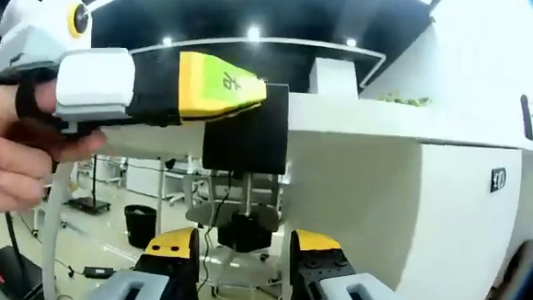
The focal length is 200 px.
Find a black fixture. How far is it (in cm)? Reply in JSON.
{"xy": [248, 132], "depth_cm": 10.9}
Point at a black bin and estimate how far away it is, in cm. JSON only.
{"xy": [139, 224], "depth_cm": 103.8}
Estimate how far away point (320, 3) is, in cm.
223.9
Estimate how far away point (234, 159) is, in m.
0.108
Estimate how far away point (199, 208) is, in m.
0.929
